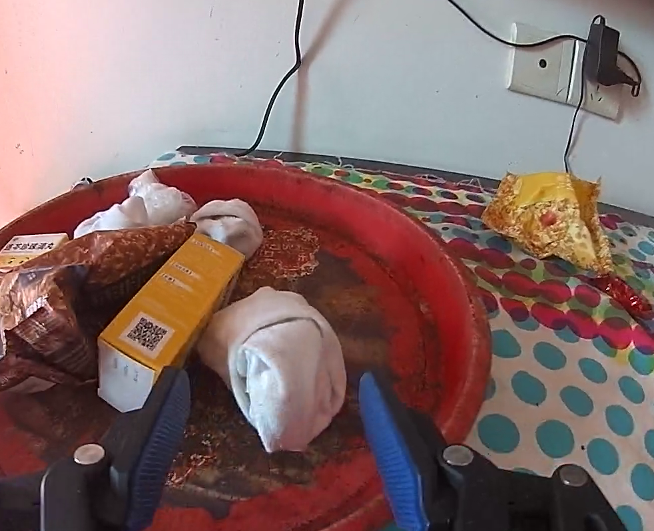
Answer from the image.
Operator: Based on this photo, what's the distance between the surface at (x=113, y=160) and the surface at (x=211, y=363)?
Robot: 0.495 m.
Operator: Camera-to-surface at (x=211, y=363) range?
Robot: 0.182 m.
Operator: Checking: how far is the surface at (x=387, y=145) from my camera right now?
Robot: 0.498 m.
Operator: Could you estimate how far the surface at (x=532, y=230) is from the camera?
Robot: 0.341 m.
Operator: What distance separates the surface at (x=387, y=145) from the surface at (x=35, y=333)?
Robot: 0.458 m.
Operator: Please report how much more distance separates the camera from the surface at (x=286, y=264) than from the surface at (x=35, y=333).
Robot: 0.177 m.
